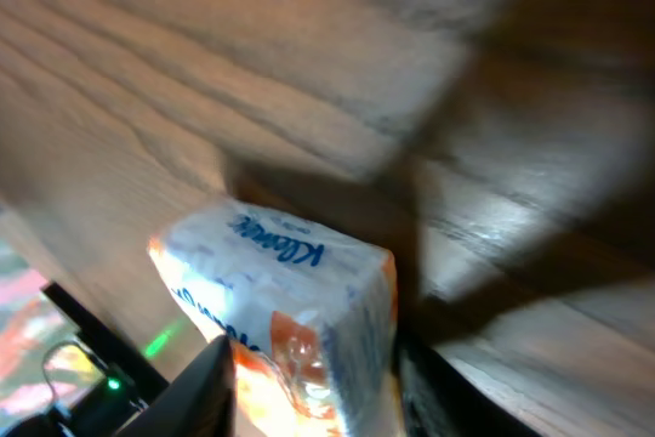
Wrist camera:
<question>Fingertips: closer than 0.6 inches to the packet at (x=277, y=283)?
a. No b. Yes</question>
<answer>a</answer>
